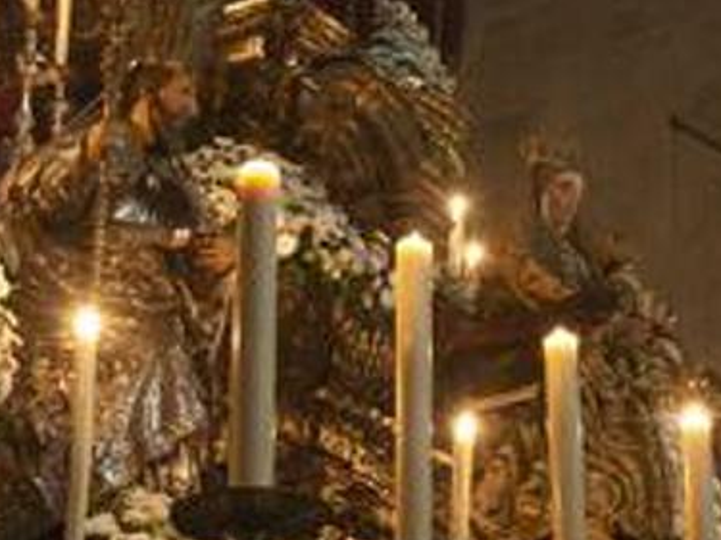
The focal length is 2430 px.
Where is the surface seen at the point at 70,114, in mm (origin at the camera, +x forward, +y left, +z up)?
(4997, 587, 315)

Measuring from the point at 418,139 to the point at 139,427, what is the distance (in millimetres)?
1064

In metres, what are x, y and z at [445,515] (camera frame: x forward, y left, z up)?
(4.32, -0.15, -0.44)

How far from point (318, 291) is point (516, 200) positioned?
15.4ft

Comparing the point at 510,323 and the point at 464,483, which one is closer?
the point at 464,483

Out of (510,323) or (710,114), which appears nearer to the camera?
(510,323)

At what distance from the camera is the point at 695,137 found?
30.0 ft

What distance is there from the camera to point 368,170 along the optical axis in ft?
16.5

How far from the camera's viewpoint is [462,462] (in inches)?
128

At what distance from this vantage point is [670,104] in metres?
9.30

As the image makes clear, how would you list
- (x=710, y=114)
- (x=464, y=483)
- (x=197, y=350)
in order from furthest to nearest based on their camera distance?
(x=710, y=114) > (x=197, y=350) > (x=464, y=483)

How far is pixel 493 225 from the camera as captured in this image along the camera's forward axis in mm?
7230

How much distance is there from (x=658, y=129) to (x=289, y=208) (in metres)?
4.96

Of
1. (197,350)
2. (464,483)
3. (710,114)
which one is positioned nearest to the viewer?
(464,483)

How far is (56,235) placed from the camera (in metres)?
4.34

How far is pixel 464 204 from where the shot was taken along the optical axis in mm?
4931

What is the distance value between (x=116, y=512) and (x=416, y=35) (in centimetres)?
181

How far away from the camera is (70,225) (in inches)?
170

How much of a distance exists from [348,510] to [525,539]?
351 millimetres

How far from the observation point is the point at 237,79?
4.98 meters

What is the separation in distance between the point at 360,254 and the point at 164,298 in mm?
371

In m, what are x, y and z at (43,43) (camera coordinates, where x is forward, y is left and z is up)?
(5.11, 0.65, 0.47)
